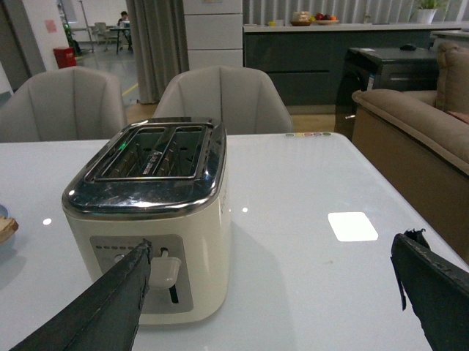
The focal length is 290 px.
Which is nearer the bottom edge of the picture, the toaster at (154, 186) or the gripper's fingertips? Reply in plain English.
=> The gripper's fingertips are closer to the bottom edge than the toaster at (154, 186).
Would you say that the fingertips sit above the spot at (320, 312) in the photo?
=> Yes.
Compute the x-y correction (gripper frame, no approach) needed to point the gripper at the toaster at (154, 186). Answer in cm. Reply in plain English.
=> Move 8.4cm left and 7.1cm down.
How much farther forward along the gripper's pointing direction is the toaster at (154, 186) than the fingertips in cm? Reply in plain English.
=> 15.4cm more.
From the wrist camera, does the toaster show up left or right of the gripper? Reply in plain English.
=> It's left for the toaster.
